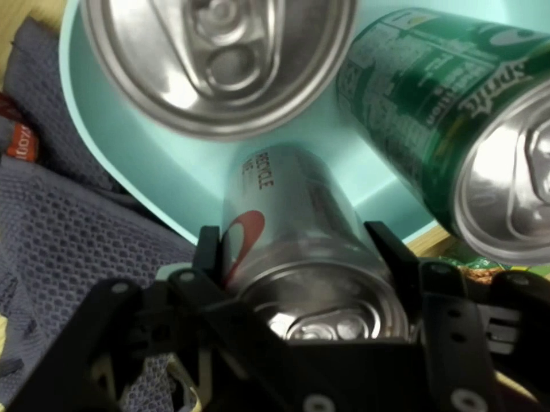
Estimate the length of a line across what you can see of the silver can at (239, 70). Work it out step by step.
True span ≈ 5.0 cm
Endpoints: (104, 70), (337, 70)
Apparent span = 337 - 104 = 233 px
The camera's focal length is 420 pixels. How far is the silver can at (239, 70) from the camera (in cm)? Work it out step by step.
Depth = focal length * true span / apparent span = 420 * 5.0 / 233 = 9.0 cm
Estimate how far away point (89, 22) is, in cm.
8.6
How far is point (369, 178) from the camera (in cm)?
22.2
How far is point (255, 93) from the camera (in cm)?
9.2
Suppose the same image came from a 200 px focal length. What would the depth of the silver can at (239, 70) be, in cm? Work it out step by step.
Depth = focal length * true span / apparent span = 200 * 5.0 / 233 = 4.3 cm
